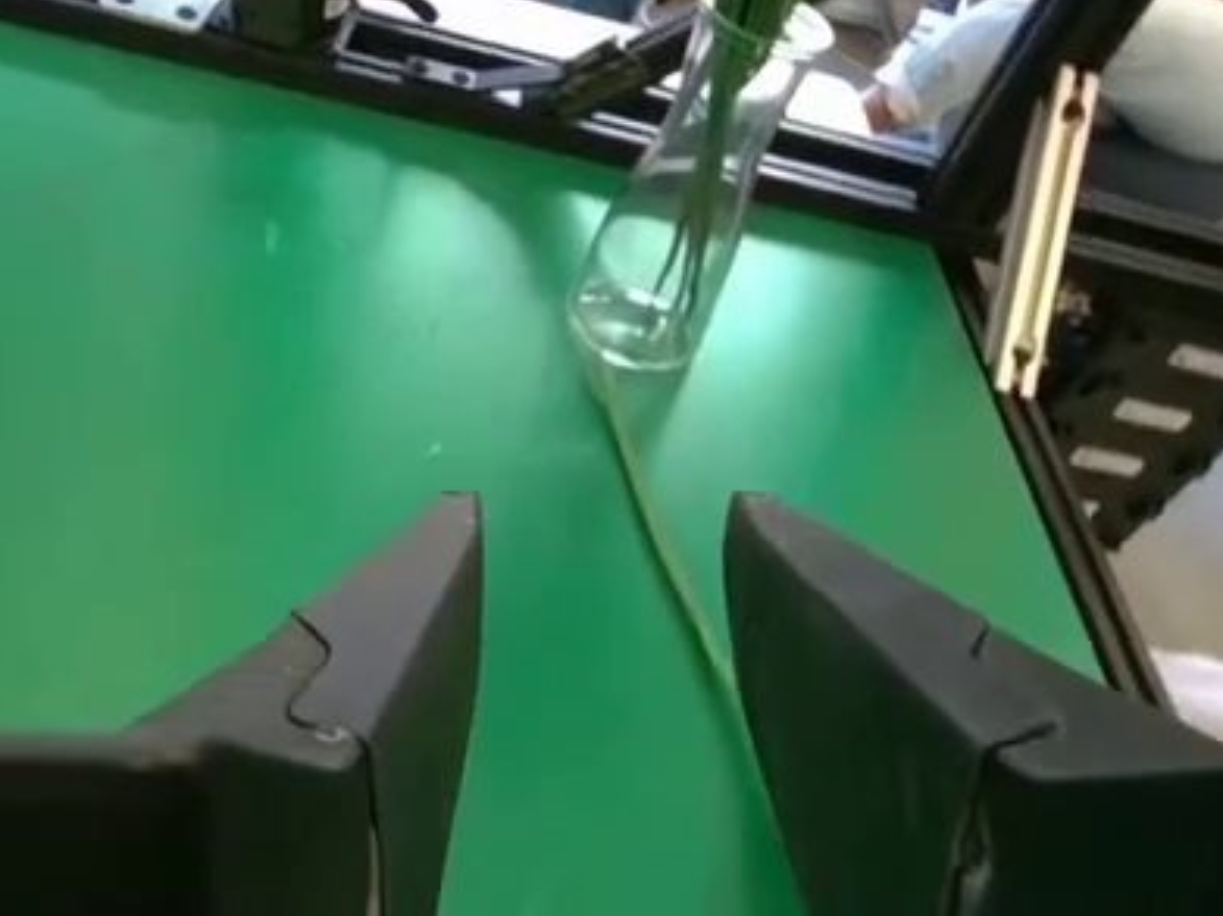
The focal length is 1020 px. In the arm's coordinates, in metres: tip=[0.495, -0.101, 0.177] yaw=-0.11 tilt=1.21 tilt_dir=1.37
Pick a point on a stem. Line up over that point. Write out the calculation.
Stem: pixel (664, 558)
Going straight down, the gripper lands: below the picture
Error right in the picture ≈ 0.088 m
Error up in the picture ≈ 0.144 m
Picture right, in the arm's axes = (cos(yaw), sin(yaw)) = (cos(-0.11), sin(-0.11)) = (0.994, -0.110)
Picture up, in the arm's axes = (-sin(yaw), cos(yaw)) = (0.110, 0.994)
Move = error right · picture right + error up · picture up = 0.088 · (0.994, -0.110) + 0.144 · (0.110, 0.994) = (0.103, 0.133) m
Target = tip + move = (0.495, -0.101) + (0.103, 0.133) = (0.598, 0.032) m
Length of the move = √(0.103² + 0.133²) = 0.168 m
Lined up before the move (within 0.02 m)? 0.168 ≥ 0.02, so no
